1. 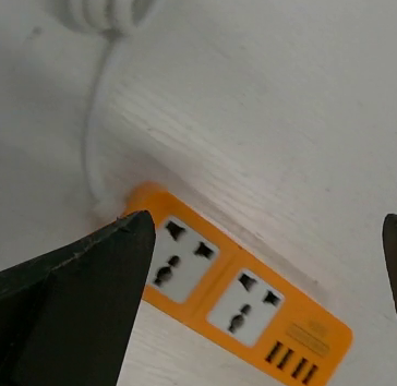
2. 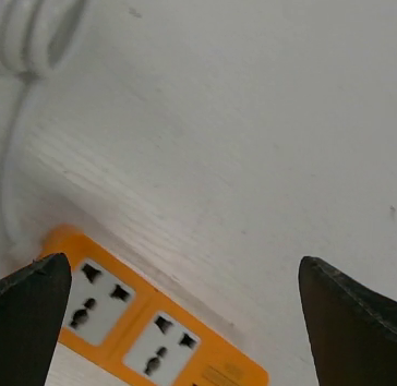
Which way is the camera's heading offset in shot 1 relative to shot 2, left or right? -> left
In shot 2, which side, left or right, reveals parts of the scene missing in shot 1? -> right
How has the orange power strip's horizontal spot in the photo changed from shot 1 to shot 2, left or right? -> left
